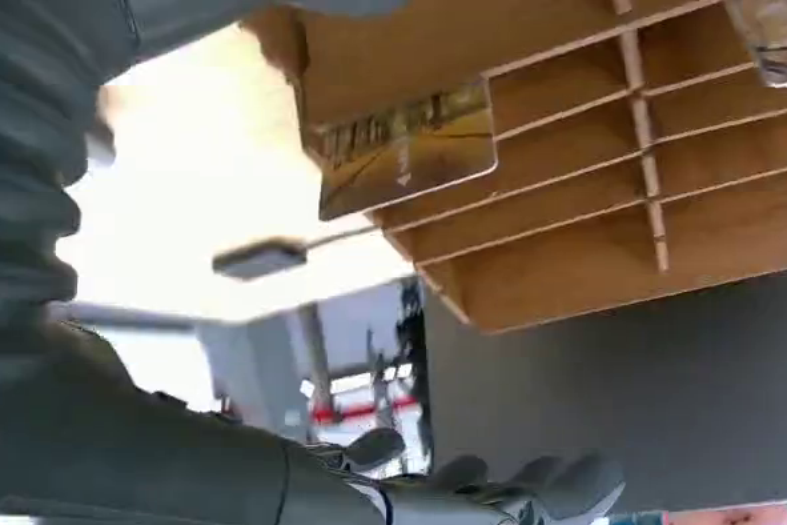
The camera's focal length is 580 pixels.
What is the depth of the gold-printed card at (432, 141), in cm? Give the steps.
True size ≈ 5.5 cm
Edges: (321, 173), (493, 124)
Size in the image = √((493 - 321)² + (173 - 124)²) = 179 px
Distance = focal length · true size / size in the image = 580 · 5.5 / 179 = 17.8 cm
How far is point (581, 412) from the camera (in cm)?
33.3
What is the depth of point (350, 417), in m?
2.225
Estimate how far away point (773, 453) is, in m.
0.292
